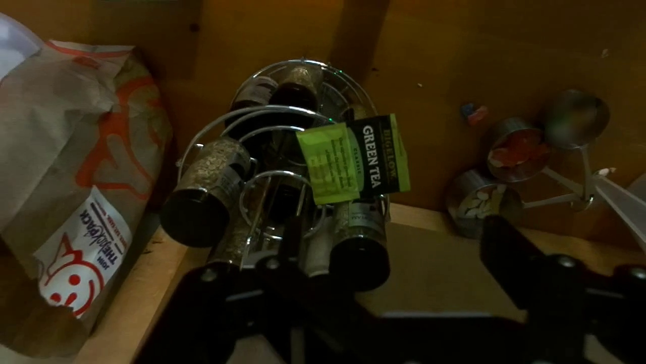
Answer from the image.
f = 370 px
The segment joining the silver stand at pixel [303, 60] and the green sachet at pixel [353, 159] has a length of 0.191 m.
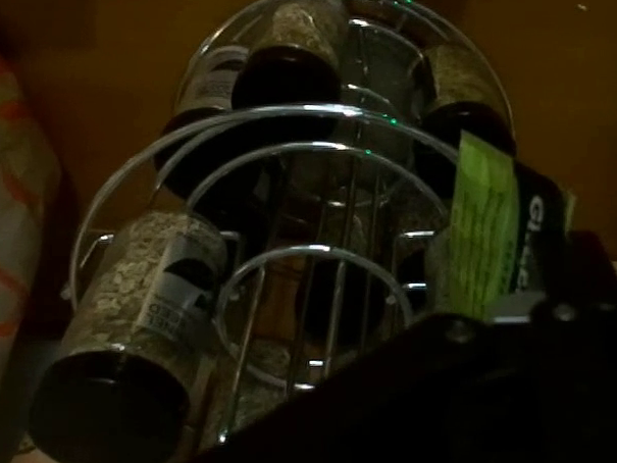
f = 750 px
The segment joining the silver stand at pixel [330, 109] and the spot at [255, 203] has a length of 0.050 m.
